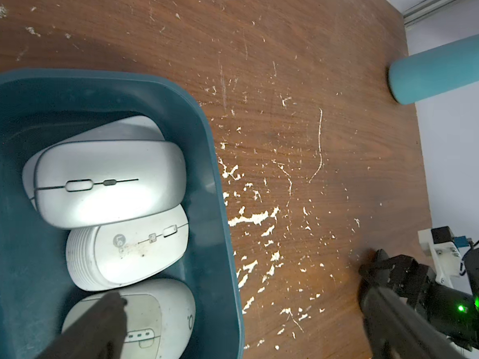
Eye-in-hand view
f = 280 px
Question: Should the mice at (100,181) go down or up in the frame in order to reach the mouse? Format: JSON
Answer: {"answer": "down"}

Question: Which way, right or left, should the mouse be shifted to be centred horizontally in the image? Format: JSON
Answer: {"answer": "right"}

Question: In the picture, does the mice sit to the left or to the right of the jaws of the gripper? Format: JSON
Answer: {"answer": "left"}

